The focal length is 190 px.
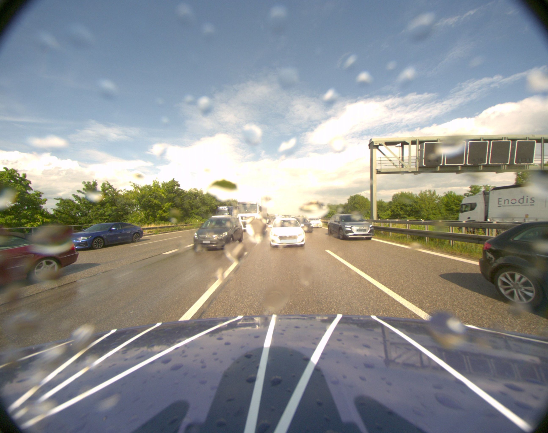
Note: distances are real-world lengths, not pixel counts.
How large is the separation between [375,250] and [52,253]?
1124 centimetres

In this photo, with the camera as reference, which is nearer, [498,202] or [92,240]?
[92,240]

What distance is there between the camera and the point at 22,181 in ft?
54.8

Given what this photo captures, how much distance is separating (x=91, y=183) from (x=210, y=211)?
25152 mm

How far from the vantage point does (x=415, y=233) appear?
9417mm

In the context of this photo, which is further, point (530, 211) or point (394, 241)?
point (530, 211)

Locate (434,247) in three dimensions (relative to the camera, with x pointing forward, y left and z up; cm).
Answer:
(828, -688, -124)

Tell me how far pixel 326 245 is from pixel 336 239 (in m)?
2.93

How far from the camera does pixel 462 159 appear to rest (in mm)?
15174

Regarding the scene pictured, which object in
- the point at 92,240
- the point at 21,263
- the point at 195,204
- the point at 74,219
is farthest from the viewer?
the point at 195,204

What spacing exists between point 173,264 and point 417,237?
10.8 metres

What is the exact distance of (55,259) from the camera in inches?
208

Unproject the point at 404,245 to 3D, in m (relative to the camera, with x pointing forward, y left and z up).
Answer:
(9.76, -6.59, -1.37)

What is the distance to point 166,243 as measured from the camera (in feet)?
43.1

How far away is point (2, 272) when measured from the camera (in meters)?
4.27

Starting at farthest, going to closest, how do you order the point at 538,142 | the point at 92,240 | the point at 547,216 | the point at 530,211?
the point at 538,142 → the point at 530,211 → the point at 547,216 → the point at 92,240

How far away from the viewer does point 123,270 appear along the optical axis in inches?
255

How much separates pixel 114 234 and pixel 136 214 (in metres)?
17.0

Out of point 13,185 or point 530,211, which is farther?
point 13,185

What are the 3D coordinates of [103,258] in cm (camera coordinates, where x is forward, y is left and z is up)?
(861, 770, -177)

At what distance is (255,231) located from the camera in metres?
22.1

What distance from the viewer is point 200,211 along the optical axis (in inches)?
1782

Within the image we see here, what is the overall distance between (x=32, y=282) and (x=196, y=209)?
43.9 meters
